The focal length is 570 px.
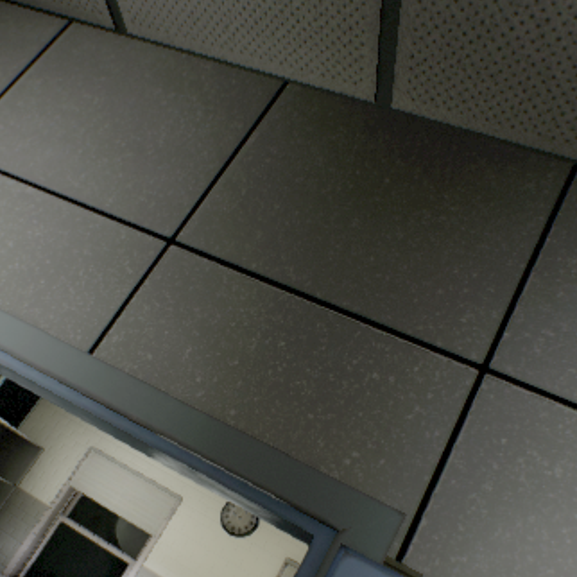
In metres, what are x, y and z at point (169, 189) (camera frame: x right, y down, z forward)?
(-0.36, -0.28, 1.80)

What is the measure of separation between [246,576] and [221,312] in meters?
5.05

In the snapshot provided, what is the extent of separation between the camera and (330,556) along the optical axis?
1.12 metres

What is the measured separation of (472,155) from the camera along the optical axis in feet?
5.80

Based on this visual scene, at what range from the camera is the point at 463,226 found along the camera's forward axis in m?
1.62

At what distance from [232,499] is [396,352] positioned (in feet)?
1.80

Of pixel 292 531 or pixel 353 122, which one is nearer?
pixel 292 531

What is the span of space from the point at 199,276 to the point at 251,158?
445 millimetres

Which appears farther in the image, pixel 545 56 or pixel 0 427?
pixel 0 427

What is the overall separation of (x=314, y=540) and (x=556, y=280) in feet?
2.93

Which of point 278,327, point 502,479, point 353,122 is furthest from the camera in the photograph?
point 353,122

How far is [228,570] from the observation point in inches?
222

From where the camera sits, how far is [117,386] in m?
1.39

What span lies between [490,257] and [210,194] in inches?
31.9

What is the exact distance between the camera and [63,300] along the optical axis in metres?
1.60

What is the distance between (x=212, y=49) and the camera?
205 cm

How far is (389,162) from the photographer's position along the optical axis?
178 centimetres

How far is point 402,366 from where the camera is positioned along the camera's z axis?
4.59ft

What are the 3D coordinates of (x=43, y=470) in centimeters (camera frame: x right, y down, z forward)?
(-293, 218, 645)

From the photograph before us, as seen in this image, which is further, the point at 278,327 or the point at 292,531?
the point at 278,327

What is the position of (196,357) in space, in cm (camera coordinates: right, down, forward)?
(-24, 18, 146)

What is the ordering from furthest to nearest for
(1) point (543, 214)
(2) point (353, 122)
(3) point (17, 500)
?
(3) point (17, 500) > (2) point (353, 122) > (1) point (543, 214)

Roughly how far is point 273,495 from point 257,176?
38.5 inches
